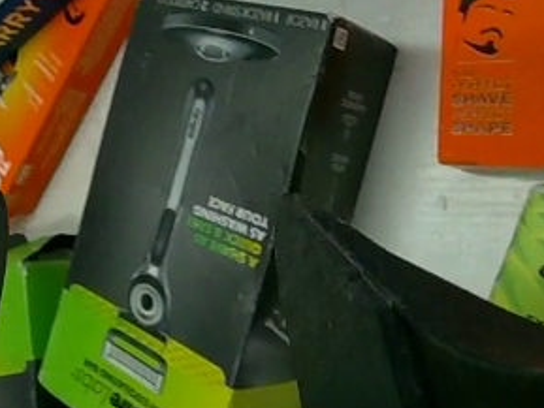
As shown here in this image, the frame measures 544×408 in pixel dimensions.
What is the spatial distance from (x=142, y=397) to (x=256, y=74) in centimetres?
13.3

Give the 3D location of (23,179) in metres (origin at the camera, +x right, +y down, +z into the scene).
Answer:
(-0.135, -0.012, 0.393)

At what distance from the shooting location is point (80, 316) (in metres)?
0.32

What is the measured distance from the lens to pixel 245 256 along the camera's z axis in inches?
10.75

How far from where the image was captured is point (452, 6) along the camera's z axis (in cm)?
26.7

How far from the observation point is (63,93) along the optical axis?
1.229 ft

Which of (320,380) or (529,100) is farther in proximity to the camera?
(529,100)

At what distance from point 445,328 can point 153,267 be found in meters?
0.22

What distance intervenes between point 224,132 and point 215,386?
3.62 inches

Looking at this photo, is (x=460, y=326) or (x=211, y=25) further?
(x=211, y=25)

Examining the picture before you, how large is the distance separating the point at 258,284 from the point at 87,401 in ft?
0.32

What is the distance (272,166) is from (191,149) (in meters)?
0.04

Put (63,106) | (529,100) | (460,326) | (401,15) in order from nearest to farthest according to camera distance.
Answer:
(460,326) < (529,100) < (401,15) < (63,106)

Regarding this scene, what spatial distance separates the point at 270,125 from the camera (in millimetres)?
270

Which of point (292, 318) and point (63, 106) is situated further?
point (63, 106)

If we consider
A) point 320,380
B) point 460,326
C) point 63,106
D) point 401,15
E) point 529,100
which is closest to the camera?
point 460,326

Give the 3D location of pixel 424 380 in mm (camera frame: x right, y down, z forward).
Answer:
(13, 16, 73)

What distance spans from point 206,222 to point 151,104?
5.6 centimetres

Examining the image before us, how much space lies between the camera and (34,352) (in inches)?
13.02

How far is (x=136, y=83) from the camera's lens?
12.01 inches

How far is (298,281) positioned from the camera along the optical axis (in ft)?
0.42

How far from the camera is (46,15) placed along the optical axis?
37.4cm

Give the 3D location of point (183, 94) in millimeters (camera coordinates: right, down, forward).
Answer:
(-35, -43, 291)
